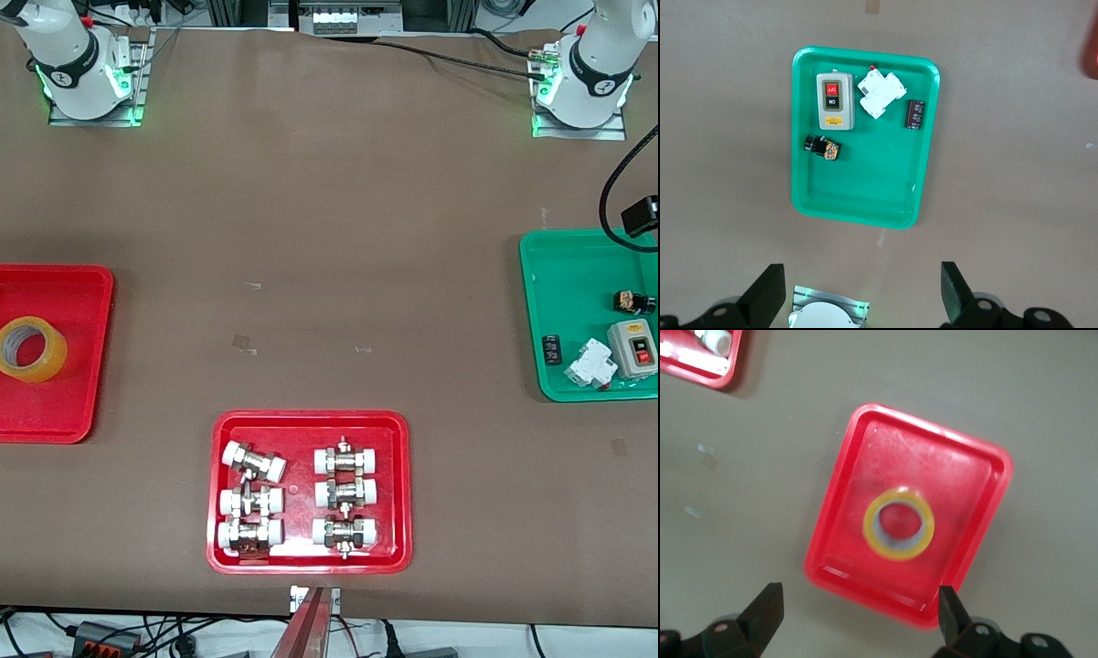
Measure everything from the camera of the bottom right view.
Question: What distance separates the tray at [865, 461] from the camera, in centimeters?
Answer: approx. 45.3 centimeters

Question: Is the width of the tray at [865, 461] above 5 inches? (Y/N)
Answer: Y

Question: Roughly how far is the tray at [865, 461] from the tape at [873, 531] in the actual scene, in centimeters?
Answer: approx. 12.1 centimeters

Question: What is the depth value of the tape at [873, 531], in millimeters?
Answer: approx. 456 millimeters

